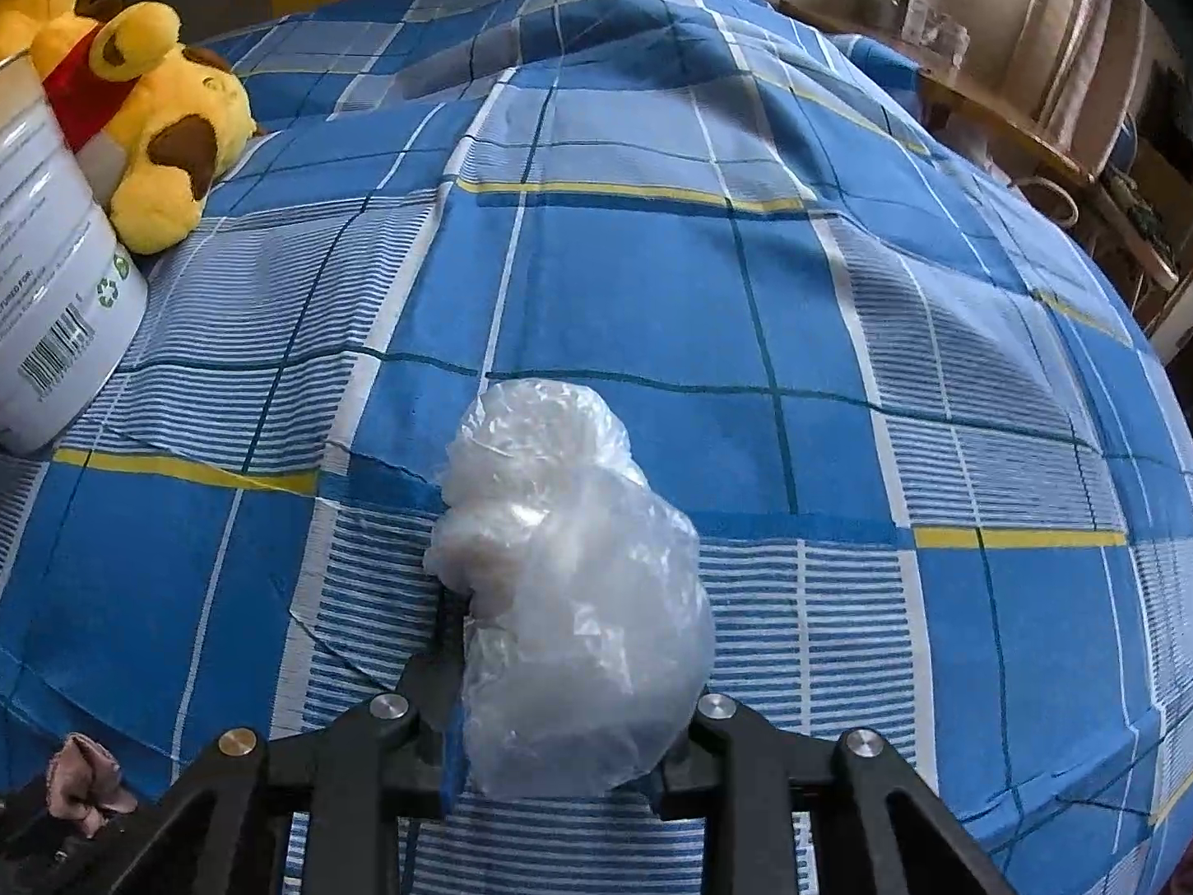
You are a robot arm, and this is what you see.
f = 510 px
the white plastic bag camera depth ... 3 inches
